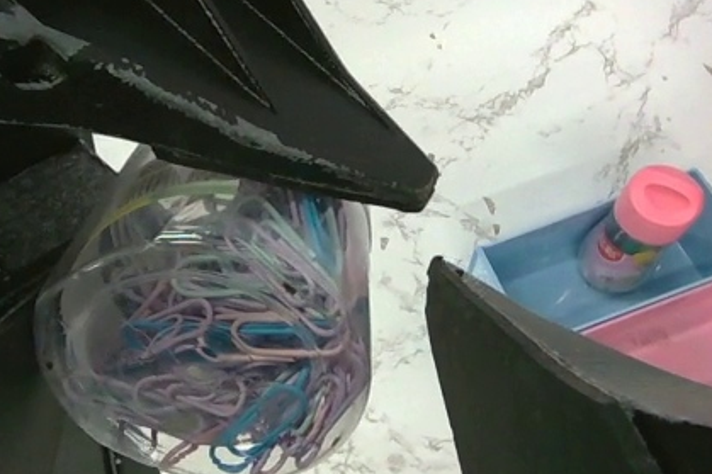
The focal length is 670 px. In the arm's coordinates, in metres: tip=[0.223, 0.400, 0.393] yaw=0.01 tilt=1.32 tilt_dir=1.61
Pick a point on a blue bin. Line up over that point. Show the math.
Blue bin: pixel (532, 265)
Going straight down, the gripper lands at: (255, 279)
Error right in the image ≈ 0.170 m
Error up in the image ≈ 0.119 m
Image right, in the arm's axes = (cos(yaw), sin(yaw)) = (cos(0.01), sin(0.01)) = (1.000, 0.010)
Image up, in the arm's axes = (-sin(yaw), cos(yaw)) = (-0.010, 1.000)
Move = error right * image right + error up * image up = 0.170 * (1.000, 0.010) + 0.119 * (-0.010, 1.000) = (0.169, 0.121) m
Target = tip + move = (0.223, 0.400) + (0.169, 0.121) = (0.392, 0.521) m
Length of the move = sqrt(0.169^2 + 0.121^2) = 0.208 m
Lined up already (within 0.02 m)? 0.208 >= 0.02, so no
